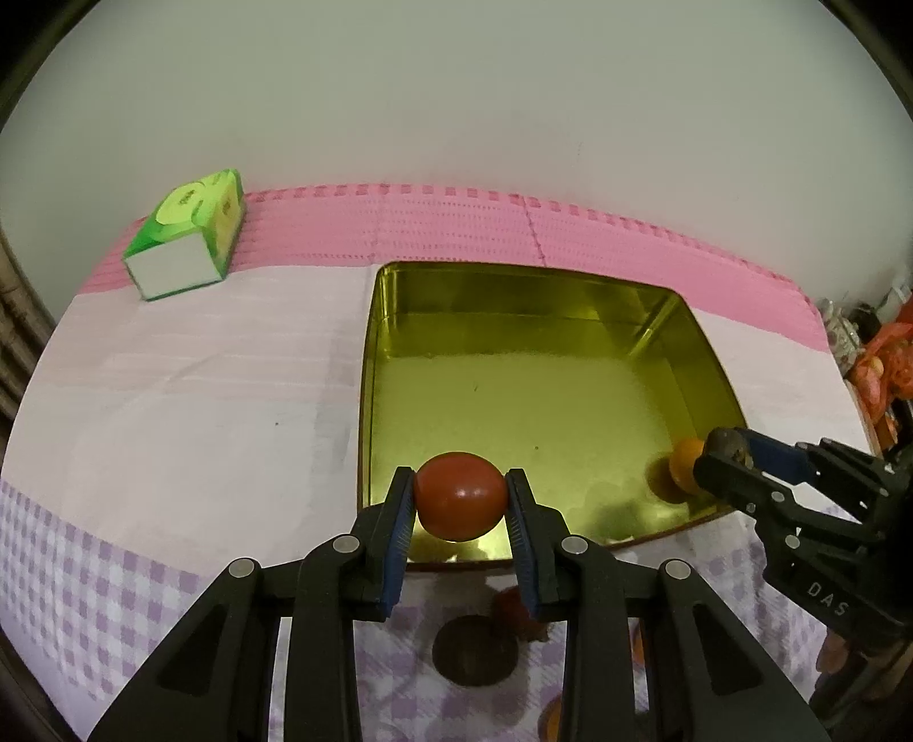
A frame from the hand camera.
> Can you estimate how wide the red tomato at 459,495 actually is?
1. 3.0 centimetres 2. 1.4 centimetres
1
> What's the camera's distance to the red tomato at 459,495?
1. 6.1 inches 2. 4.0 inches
2
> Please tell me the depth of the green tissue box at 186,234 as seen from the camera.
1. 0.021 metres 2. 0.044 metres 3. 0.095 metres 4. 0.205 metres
4
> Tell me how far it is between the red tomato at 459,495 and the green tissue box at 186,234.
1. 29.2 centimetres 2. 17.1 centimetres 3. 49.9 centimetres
1
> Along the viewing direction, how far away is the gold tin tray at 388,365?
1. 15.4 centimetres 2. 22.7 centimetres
2
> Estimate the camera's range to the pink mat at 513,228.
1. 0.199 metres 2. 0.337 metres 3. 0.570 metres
2
